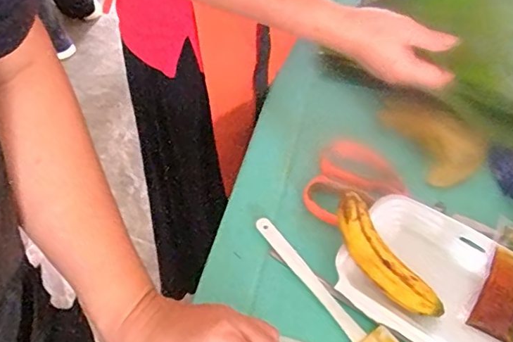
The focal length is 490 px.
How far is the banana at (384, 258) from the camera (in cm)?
43.4
